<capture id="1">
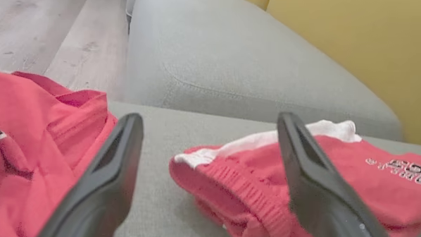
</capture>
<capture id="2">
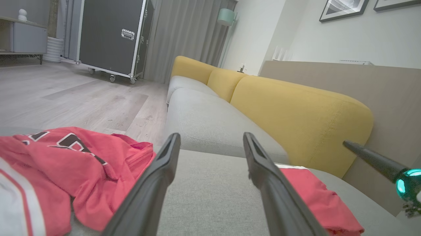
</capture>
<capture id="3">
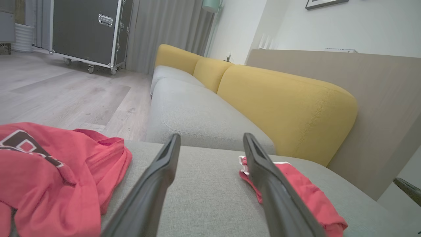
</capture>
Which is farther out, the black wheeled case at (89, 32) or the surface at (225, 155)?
The black wheeled case at (89, 32)

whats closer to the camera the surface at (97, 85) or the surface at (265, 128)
The surface at (265, 128)

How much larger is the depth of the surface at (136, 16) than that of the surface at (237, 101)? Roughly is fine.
Approx. 63 in

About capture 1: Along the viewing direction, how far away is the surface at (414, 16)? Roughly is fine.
Approx. 32 in

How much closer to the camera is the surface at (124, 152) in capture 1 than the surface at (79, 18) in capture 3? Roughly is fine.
68 in

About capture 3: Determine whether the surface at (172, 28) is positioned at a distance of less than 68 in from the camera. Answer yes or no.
No

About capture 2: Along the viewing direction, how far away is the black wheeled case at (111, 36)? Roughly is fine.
Approx. 81 in

